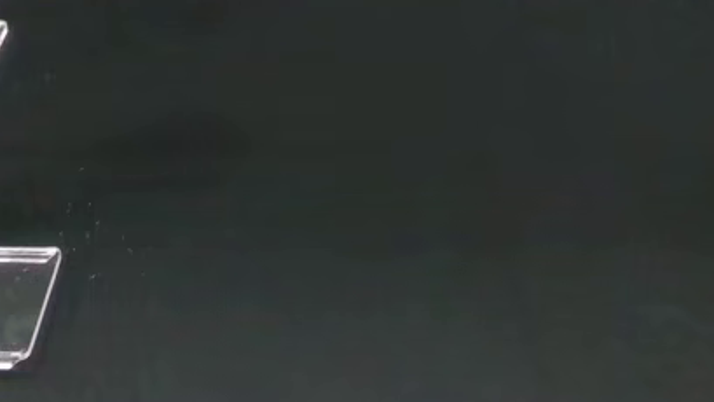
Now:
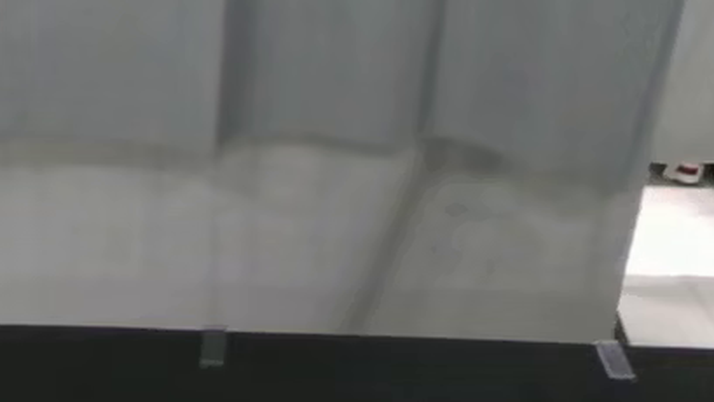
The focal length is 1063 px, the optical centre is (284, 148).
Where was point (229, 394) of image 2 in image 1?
out of view
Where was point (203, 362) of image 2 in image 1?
out of view
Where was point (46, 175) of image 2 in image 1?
out of view
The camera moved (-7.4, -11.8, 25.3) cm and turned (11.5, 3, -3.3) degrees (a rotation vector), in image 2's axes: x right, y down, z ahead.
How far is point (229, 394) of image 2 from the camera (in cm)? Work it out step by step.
Match in image 1: out of view, so can't triangulate
Depth ~ 74.6 cm
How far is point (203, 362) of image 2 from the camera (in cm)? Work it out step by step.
Match in image 1: out of view, so can't triangulate
Depth ~ 77.6 cm
